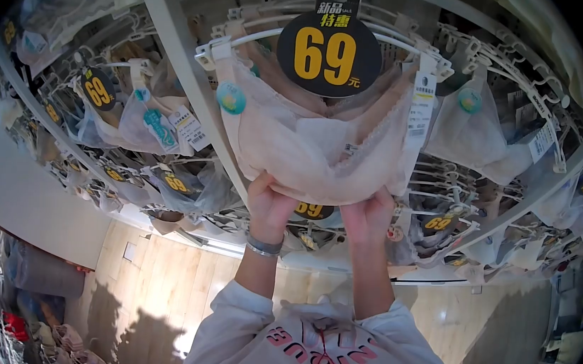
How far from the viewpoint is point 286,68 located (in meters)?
0.206

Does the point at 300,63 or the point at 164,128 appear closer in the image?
the point at 300,63

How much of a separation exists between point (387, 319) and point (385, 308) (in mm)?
22

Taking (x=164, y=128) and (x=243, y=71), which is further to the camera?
(x=164, y=128)

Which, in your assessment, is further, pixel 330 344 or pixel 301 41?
pixel 330 344

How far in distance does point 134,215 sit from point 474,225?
221.9cm

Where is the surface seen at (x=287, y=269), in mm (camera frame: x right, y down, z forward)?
(-23, 602, 1422)

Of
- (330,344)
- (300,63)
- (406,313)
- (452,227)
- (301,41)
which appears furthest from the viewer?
(452,227)

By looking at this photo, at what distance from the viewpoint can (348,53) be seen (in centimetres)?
17.3

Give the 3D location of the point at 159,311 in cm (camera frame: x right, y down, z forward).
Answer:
(-106.4, 102.0, 128.6)

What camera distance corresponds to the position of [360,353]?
0.759ft

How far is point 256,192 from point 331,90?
16.5 cm

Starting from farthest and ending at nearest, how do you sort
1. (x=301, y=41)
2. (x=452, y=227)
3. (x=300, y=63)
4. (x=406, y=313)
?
1. (x=452, y=227)
2. (x=406, y=313)
3. (x=300, y=63)
4. (x=301, y=41)

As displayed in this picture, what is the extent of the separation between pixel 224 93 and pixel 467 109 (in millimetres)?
333

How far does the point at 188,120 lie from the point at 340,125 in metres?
0.255

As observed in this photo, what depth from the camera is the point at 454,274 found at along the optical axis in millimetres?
819

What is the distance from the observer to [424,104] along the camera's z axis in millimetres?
193

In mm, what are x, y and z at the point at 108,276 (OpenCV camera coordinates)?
(-1790, 875, 1406)

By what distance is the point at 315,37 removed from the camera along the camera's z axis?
16.8cm

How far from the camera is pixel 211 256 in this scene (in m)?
1.602

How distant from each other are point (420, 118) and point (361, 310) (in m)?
0.345

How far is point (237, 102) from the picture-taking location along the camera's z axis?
0.215 meters

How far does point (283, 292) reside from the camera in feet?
4.792
